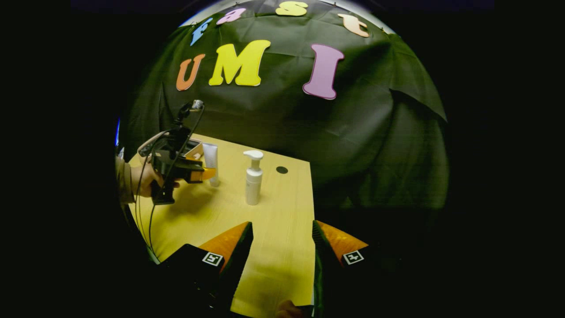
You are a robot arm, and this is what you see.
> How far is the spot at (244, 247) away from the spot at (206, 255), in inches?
~1.6 inches
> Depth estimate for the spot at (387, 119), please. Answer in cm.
57.9 centimeters, roughly.
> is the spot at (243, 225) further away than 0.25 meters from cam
No
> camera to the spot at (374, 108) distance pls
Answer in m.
Roughly 0.568 meters from the viewpoint.
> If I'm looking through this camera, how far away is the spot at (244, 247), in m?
Estimated at 0.108 meters.
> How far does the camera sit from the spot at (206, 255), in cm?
Roughly 7.2 centimeters from the viewpoint.
